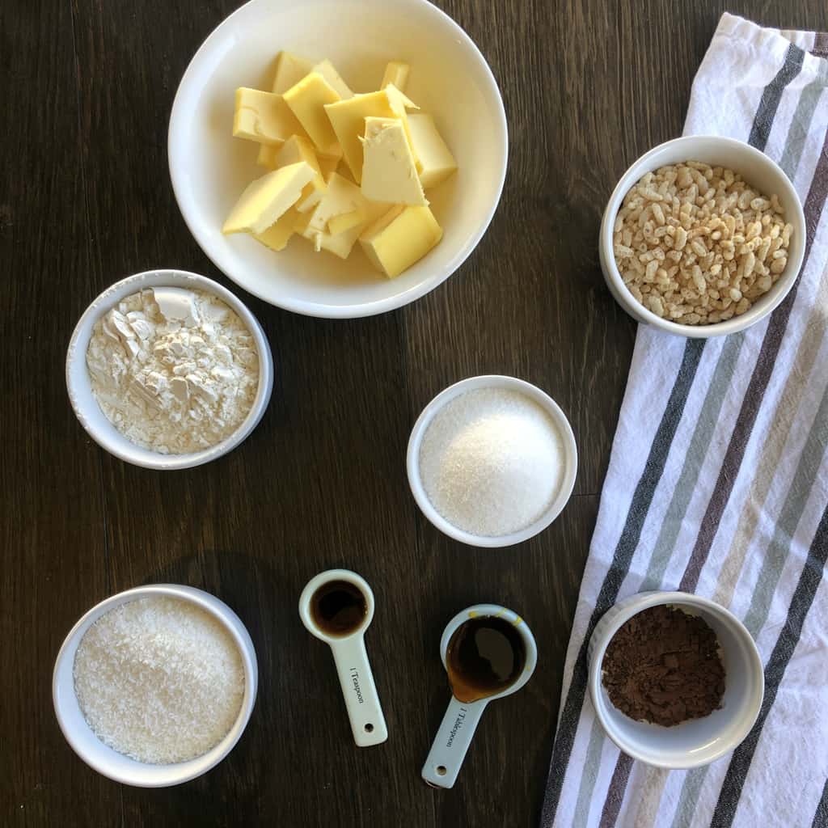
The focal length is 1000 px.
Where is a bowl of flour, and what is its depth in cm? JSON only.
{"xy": [169, 369], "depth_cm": 45.0}
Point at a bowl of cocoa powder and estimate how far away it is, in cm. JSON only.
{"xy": [674, 678], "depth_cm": 48.5}
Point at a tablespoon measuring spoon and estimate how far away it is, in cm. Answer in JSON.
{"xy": [477, 680], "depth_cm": 49.4}
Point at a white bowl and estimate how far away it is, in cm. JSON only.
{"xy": [99, 417], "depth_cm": 46.3}
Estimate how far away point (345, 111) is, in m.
0.42
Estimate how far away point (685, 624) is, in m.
0.49
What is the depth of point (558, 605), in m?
0.50
